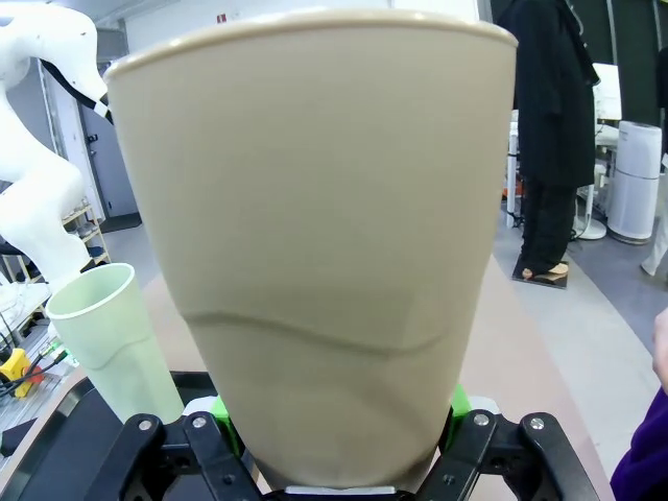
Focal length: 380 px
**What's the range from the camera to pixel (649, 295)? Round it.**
64 inches, roughly.

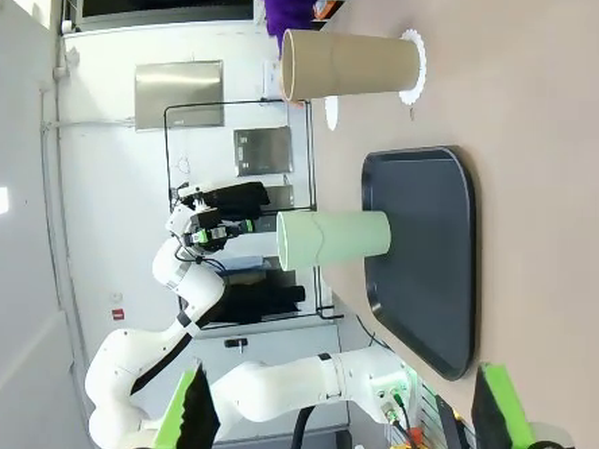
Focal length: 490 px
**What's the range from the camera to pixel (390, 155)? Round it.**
26 inches, roughly.

